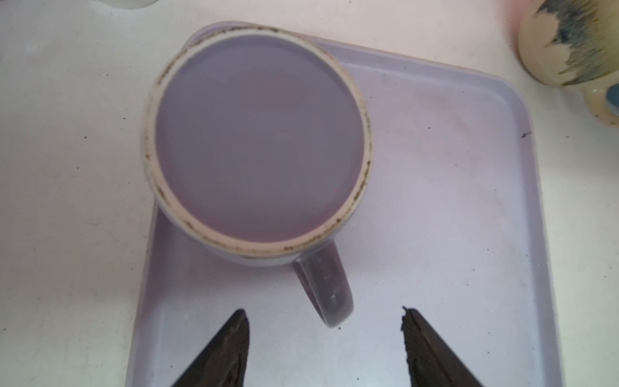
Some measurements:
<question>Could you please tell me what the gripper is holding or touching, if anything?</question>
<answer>Nothing, its fingers look empty.</answer>
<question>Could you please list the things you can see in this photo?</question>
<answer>A mug with a handle on a lavender tray, parts of other glazed ceramic items, a pale surface and two dark gripper fingers.</answer>
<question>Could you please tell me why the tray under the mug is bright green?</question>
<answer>It isn't green; it's pale lavender.</answer>
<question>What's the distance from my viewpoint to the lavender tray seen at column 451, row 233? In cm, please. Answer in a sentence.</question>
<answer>The lavender tray seen at column 451, row 233 is at a depth of 18.4 centimetres.</answer>
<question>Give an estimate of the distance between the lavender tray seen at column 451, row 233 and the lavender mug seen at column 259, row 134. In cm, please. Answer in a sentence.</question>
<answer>The distance of the lavender tray seen at column 451, row 233 from the lavender mug seen at column 259, row 134 is about 16.3 centimetres.</answer>
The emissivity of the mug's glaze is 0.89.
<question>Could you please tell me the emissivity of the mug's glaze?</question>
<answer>It is 0.89.</answer>
